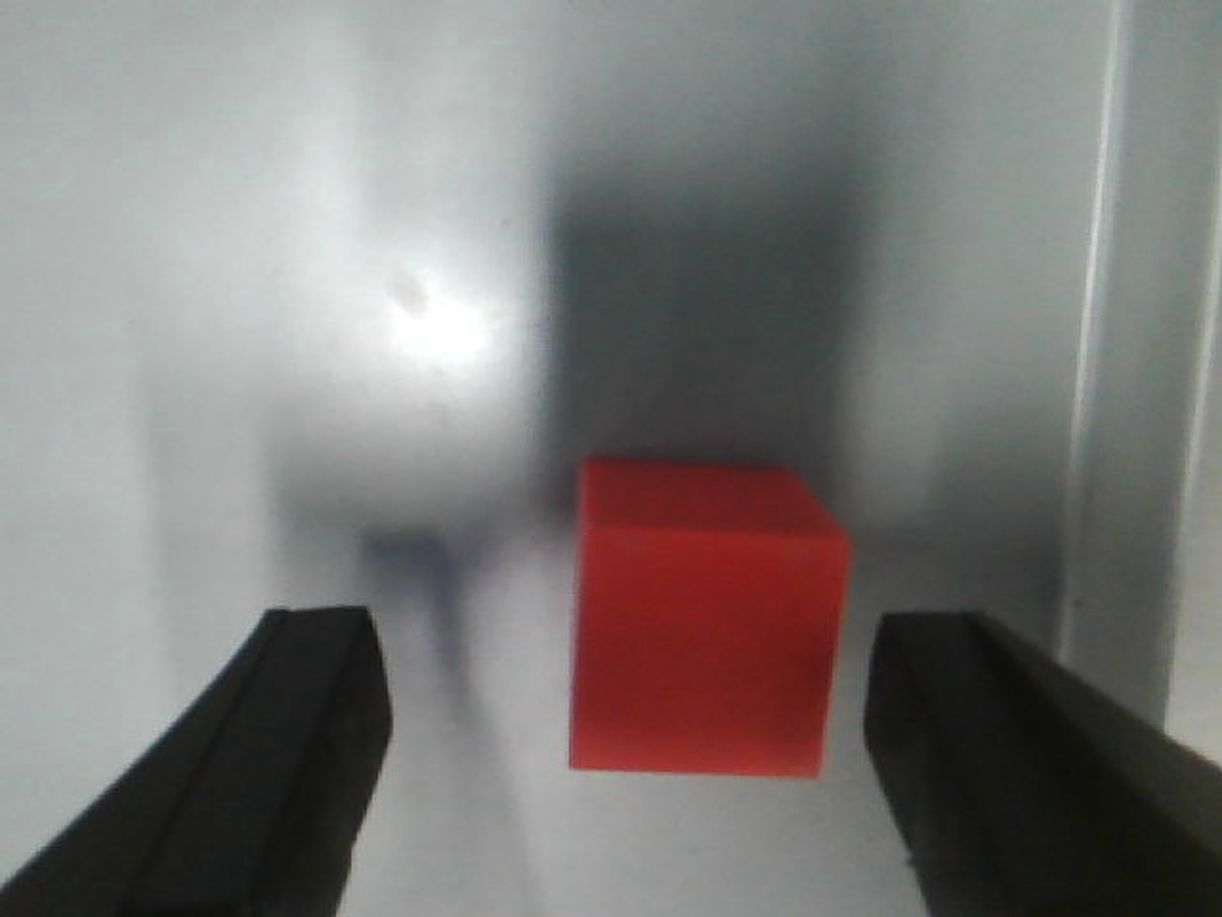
How much jaw opening does the red block near column 711, row 564 require?
around 0.034 m
Checking: how far is the red block near column 711, row 564 from my camera right now?
around 0.121 m
